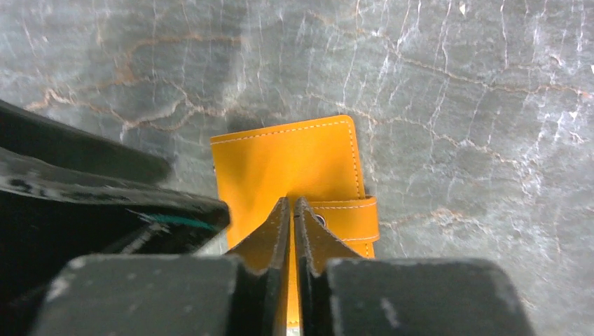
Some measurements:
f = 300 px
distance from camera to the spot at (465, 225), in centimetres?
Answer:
16.5 centimetres
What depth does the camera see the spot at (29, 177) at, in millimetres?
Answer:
67 millimetres
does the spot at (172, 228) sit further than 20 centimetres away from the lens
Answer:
no
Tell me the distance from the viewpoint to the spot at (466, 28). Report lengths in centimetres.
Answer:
15.3 centimetres
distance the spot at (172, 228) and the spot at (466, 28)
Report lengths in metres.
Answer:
0.167 metres
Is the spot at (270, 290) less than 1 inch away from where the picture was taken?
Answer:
no
